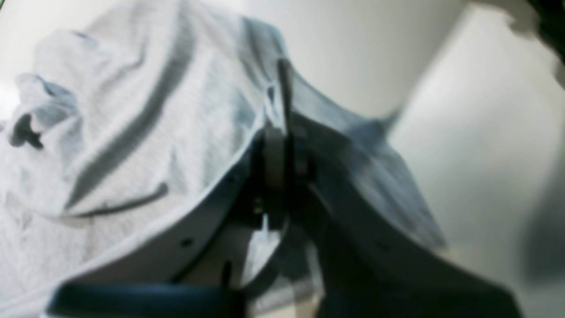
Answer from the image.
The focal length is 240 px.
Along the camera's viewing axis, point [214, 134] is 194 millimeters out.
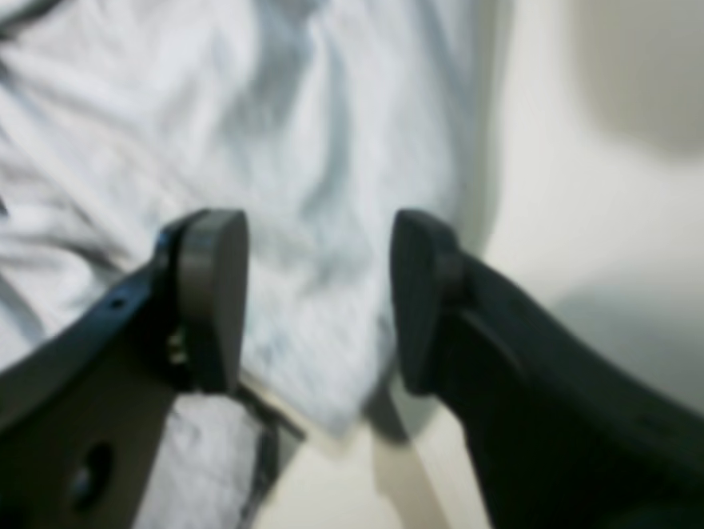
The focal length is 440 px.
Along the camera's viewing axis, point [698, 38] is 155 millimeters out.
